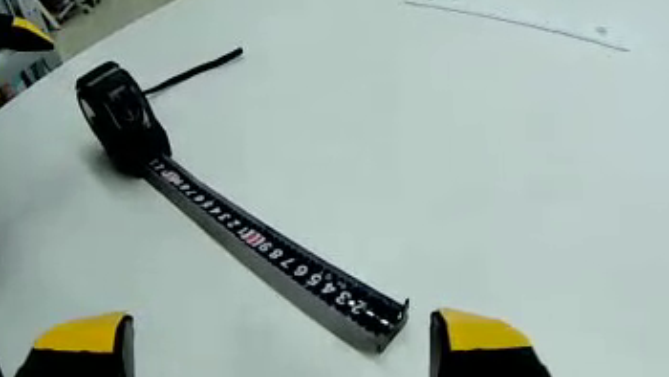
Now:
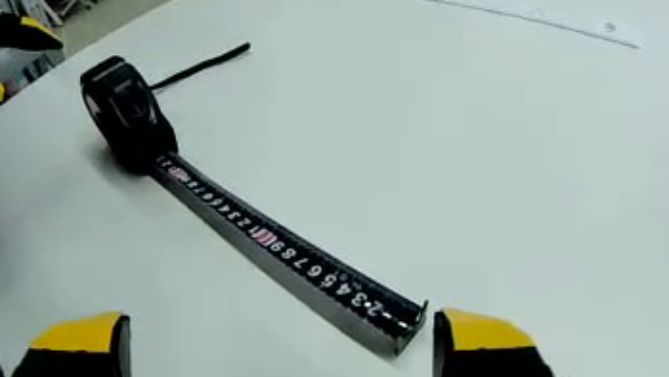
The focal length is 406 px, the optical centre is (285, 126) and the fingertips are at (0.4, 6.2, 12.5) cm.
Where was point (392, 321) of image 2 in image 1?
[375, 319]
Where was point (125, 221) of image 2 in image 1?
[119, 222]
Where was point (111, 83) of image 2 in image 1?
[106, 88]
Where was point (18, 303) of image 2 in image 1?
[15, 304]
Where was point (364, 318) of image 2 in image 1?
[347, 316]
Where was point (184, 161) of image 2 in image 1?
[177, 164]
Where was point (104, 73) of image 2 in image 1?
[98, 78]
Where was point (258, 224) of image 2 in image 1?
[247, 226]
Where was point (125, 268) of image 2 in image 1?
[121, 269]
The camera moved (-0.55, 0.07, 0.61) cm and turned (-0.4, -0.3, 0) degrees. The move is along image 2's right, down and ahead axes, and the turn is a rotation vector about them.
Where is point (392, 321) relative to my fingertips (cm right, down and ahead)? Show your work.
In image 1: (375, 319)
Lens distortion: too large to triangulate
Depth ≈ 17.2 cm
Right of the camera ≈ 5.1 cm
Down from the camera ≈ 9.2 cm
From the fingertips = (right, down, depth) − fingertips = (5.1, 9.2, 17.2) − (0.4, 6.2, 12.5) = (4.7, 3.0, 4.7) cm
Between the fingers? no
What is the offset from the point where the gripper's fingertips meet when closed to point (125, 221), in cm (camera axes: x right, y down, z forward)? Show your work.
In image 1: (119, 222)
Lens distortion: too large to triangulate
Depth ≈ 28.2 cm
Right of the camera ≈ -12.0 cm
Down from the camera ≈ 7.0 cm
From the fingertips = (right, down, depth) − fingertips = (-12.0, 7.0, 28.2) − (0.4, 6.2, 12.5) = (-12.4, 0.8, 15.7) cm
Between the fingers? no
